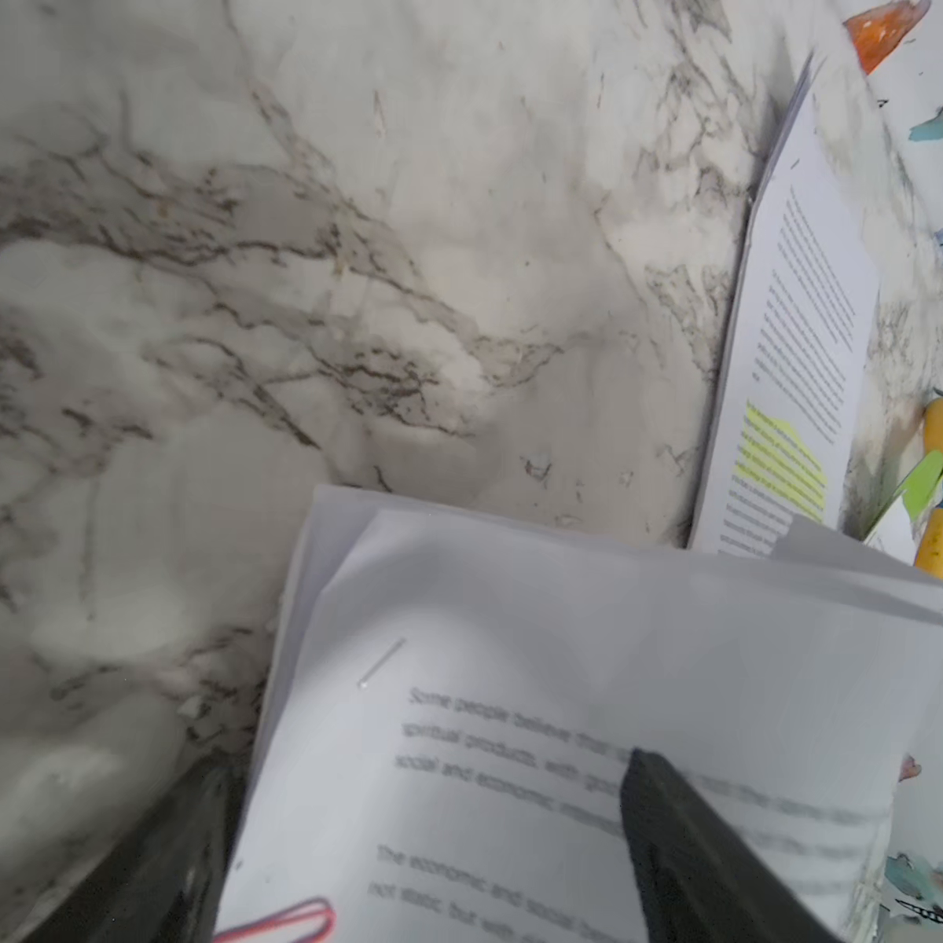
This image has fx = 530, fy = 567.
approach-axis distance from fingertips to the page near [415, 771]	0.8 centimetres
